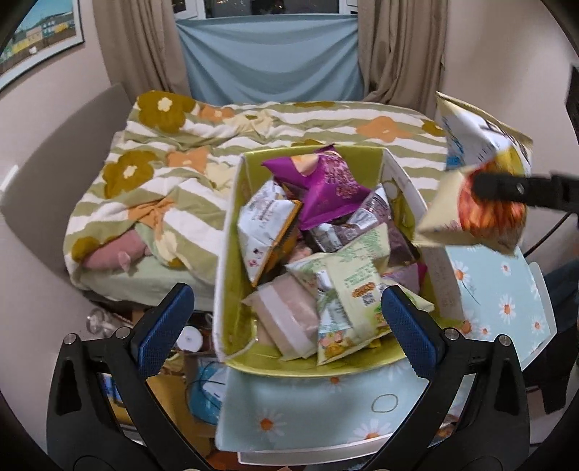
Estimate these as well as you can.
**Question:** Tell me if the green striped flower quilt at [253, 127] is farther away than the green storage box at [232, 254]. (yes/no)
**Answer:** yes

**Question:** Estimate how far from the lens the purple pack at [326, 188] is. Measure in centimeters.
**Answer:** 25.5 centimeters

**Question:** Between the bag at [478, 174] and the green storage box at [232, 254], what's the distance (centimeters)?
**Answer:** 25.3 centimeters

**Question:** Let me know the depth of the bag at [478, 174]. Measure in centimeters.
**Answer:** 11.6 centimeters

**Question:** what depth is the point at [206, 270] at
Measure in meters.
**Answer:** 0.546 meters

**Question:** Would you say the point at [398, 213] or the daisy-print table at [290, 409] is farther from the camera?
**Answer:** the point at [398, 213]

